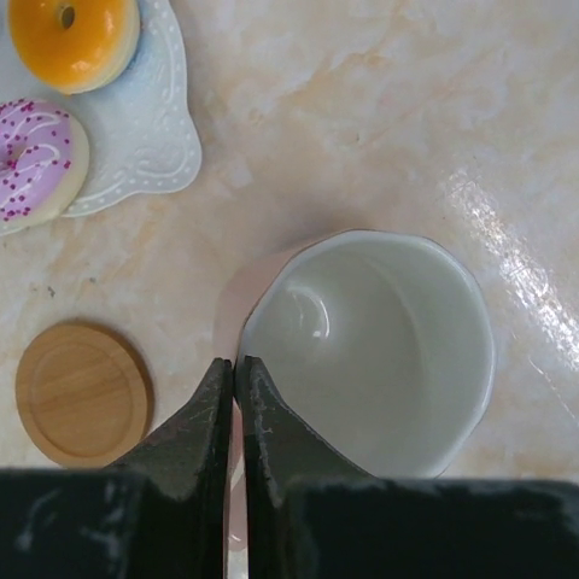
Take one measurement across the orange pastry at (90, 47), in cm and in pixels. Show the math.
Real size: about 6.2 cm
Edges: (16, 47), (135, 47)
Apparent size = 135 - 16 = 119 px
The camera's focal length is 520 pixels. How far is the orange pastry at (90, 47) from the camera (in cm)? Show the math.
Depth = focal length * real size / apparent size = 520 * 6.2 / 119 = 27.1 cm
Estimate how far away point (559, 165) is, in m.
0.24
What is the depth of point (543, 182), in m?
0.24
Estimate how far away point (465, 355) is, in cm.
16.5
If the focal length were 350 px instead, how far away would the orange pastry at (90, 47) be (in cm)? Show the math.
Depth = focal length * real size / apparent size = 350 * 6.2 / 119 = 18.2 cm
